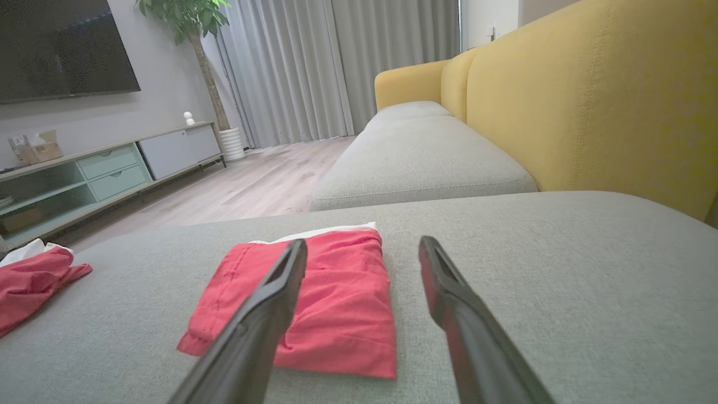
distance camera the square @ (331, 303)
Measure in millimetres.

About 214mm.

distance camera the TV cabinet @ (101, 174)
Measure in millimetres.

About 1813mm.

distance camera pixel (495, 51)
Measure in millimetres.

About 1004mm.

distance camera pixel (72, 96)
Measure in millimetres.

About 1849mm.

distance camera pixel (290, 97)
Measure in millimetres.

About 3618mm.

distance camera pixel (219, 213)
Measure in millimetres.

About 1745mm.

